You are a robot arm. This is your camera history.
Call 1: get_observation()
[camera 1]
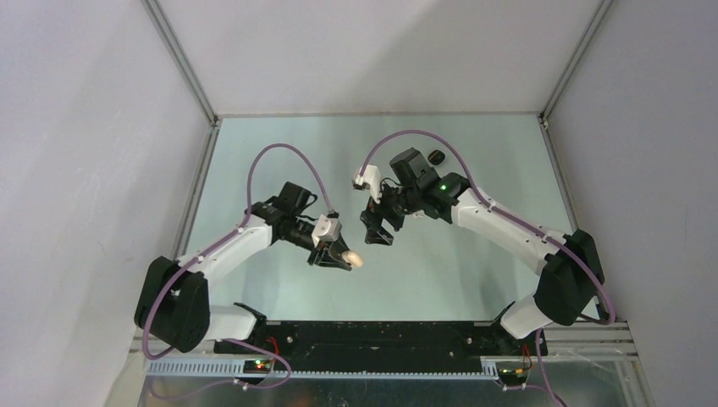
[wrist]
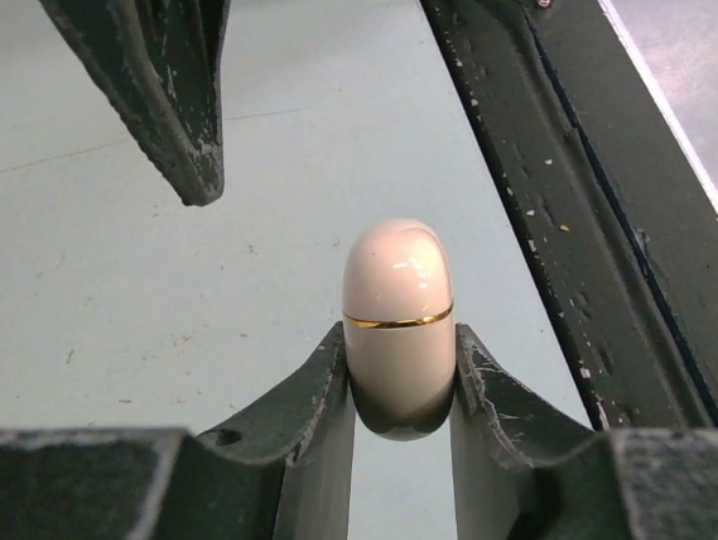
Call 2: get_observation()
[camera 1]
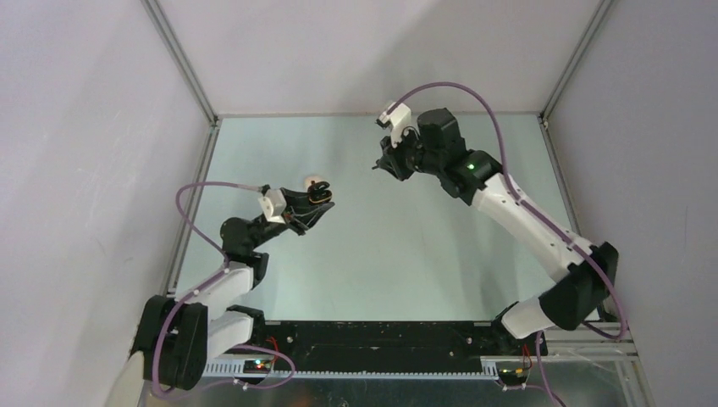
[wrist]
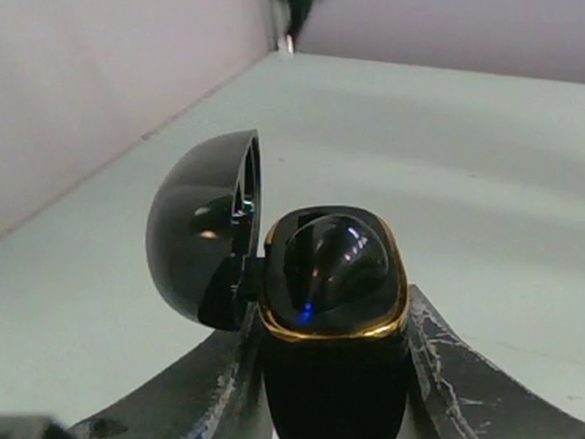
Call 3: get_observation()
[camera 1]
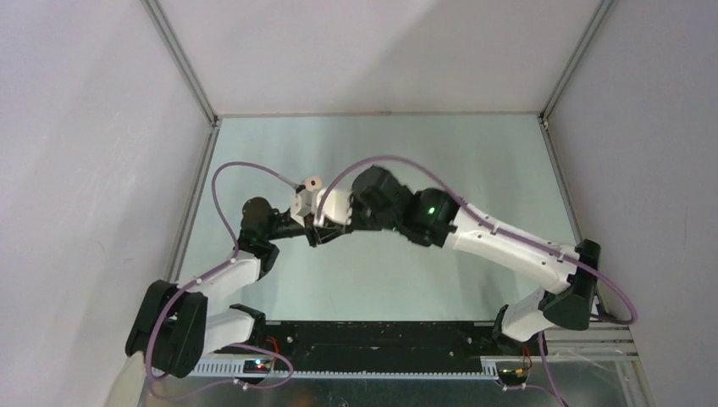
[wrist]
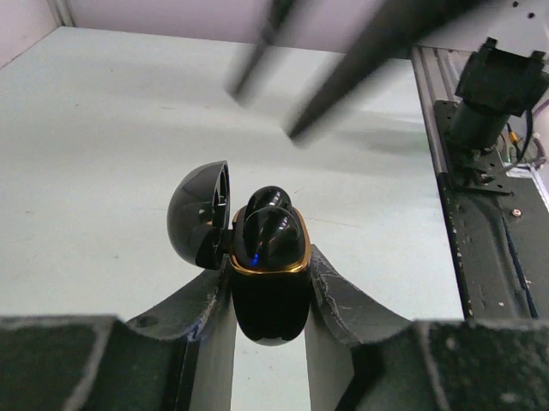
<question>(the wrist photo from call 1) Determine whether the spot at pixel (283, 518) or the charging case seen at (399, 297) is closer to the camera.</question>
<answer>The spot at pixel (283, 518).</answer>
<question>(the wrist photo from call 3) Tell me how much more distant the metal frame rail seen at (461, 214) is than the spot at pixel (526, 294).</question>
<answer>7.1 cm.</answer>
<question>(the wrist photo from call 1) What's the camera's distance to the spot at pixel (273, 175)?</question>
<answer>32.3 cm.</answer>
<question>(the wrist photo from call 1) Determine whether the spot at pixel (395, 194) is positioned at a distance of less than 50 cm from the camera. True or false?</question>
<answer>True.</answer>
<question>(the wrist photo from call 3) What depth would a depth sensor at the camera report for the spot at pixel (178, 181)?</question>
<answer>45.2 cm.</answer>
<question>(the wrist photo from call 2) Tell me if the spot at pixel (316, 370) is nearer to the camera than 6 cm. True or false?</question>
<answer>False.</answer>
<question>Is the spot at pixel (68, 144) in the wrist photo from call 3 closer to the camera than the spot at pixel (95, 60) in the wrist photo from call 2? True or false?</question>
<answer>True.</answer>
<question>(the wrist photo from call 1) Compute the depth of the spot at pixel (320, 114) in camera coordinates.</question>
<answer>33.9 cm.</answer>
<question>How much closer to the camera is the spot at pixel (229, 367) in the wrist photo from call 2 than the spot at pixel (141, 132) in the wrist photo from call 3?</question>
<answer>42.2 cm.</answer>
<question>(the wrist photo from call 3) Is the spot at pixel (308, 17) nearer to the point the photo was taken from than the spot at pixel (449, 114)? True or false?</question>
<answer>False.</answer>
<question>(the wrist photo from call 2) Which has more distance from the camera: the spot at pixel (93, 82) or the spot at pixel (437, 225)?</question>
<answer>The spot at pixel (93, 82).</answer>
